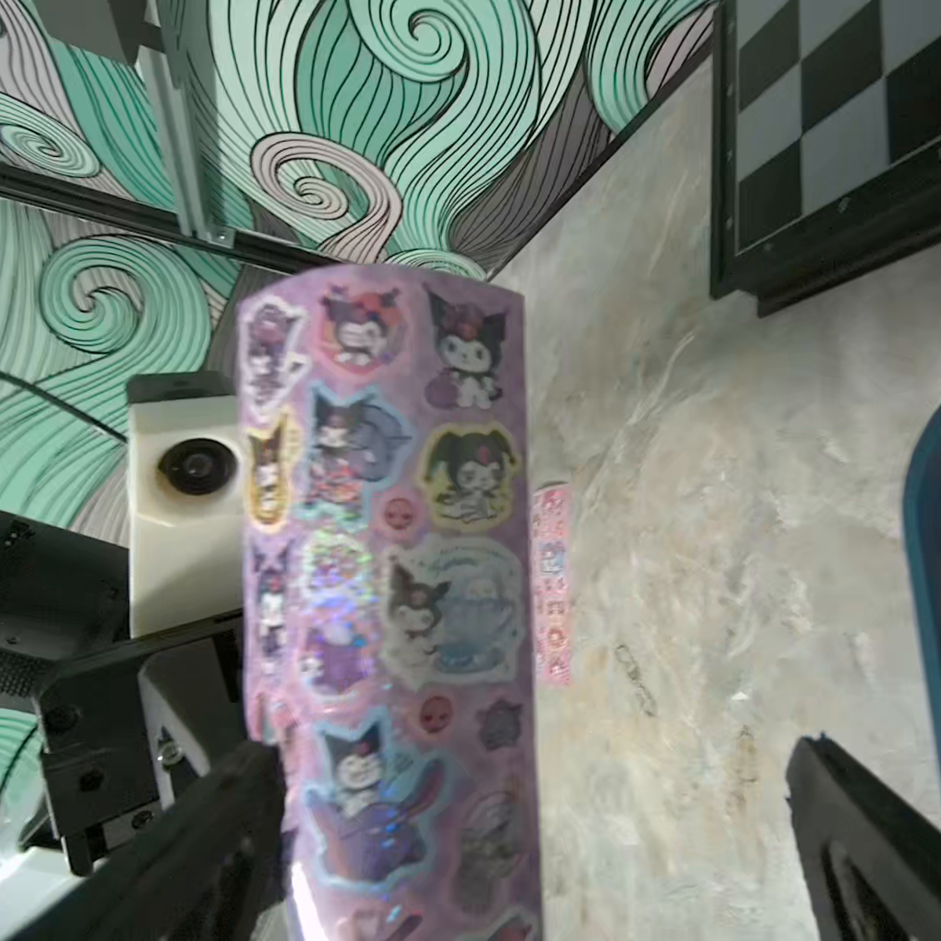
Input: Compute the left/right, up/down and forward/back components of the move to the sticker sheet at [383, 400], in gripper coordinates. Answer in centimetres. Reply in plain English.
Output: The TCP reaches the sticker sheet at [383, 400] after a tool-frame translation of 2.8 cm to the left, 5.3 cm up and 3.2 cm forward.
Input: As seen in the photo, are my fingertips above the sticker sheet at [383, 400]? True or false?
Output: False.
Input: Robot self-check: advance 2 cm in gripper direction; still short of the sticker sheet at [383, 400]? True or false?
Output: True.
